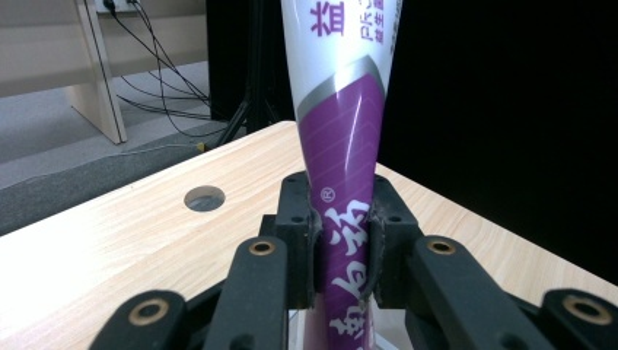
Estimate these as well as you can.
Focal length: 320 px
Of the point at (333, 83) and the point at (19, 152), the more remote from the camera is the point at (19, 152).
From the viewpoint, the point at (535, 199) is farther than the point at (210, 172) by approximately 28.7 centimeters.
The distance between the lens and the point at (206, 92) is 179.9 centimeters.
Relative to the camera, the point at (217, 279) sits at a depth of 31.1 centimeters.
